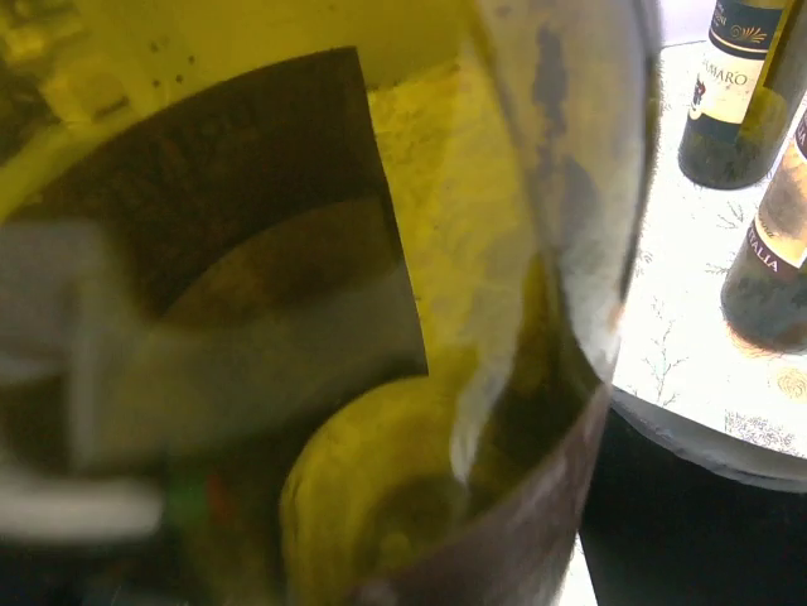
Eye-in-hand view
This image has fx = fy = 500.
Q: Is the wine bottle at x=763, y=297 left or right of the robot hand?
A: right
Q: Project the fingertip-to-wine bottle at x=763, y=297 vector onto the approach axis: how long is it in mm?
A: 119 millimeters
